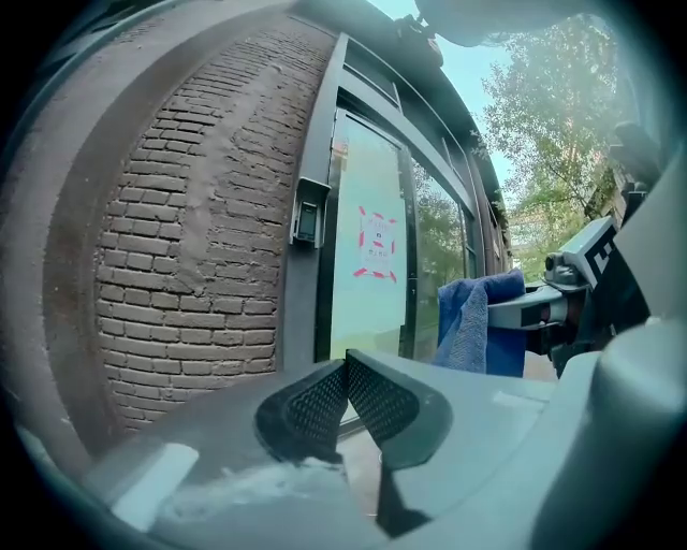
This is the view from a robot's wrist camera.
Input: How far is the spot at [313, 279] from the spot at [360, 146], in cm?
Output: 114.1
Input: Can you measure the spot at [404, 190] to the spot at [327, 367], in cm?
Output: 154.6
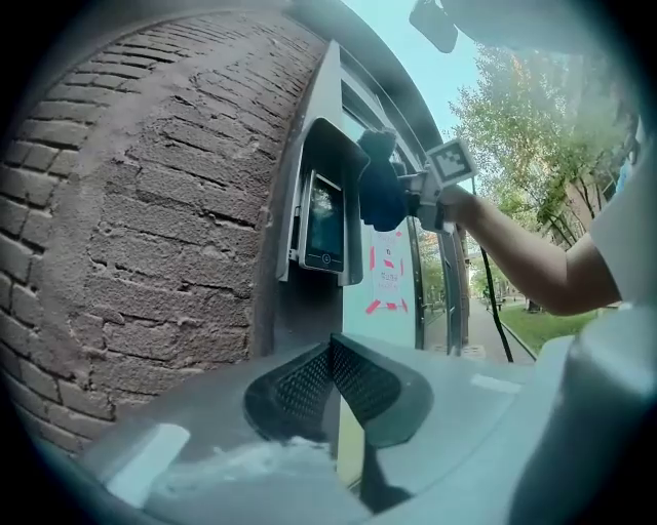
Input: How far is the spot at [222, 169] from the spot at [370, 241], in cm?
Output: 59.8
Input: Can you measure the spot at [468, 250] to the spot at [430, 156], in cm?
Output: 432.5
